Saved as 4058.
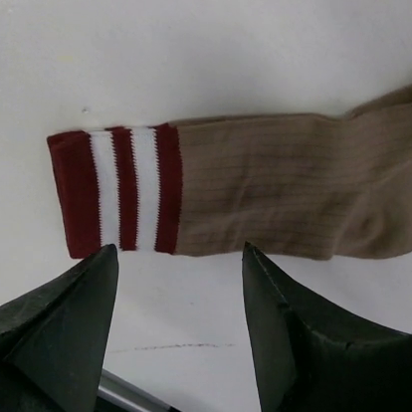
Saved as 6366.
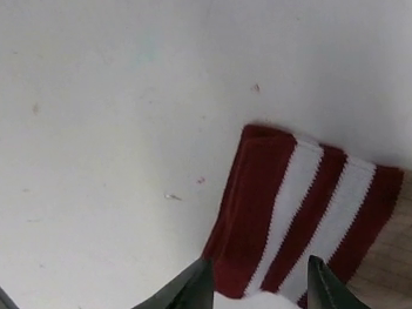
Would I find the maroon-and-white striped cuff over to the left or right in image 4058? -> left
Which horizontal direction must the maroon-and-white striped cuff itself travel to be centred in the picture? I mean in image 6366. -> left
